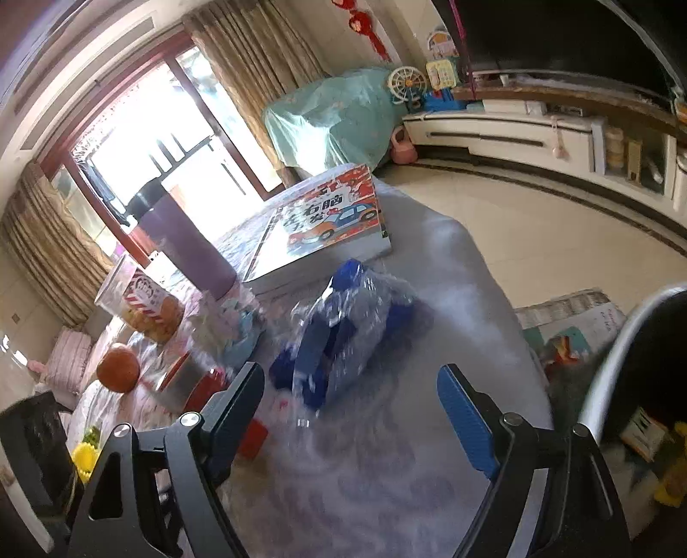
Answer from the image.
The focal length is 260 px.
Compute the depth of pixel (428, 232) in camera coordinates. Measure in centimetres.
22.0

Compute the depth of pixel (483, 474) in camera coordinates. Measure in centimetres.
8.8

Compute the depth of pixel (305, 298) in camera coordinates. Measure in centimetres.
24.1

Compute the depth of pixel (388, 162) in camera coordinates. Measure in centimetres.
156.1

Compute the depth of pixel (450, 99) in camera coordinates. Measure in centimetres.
101.3

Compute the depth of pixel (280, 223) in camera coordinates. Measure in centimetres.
32.4

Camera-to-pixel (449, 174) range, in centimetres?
123.5

